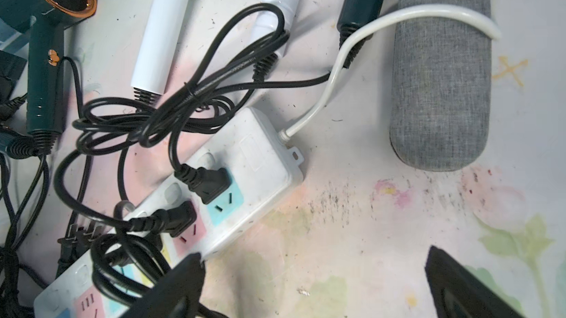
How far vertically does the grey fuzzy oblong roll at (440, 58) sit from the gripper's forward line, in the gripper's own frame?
In the gripper frame, the vertical correction needed to align with the grey fuzzy oblong roll at (440, 58) is 5.8 centimetres up.
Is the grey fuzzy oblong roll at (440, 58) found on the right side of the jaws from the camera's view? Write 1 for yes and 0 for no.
1
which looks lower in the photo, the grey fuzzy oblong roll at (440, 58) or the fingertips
In the photo, the fingertips appear lower than the grey fuzzy oblong roll at (440, 58).
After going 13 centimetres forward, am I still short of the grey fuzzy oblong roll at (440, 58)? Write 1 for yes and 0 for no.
0
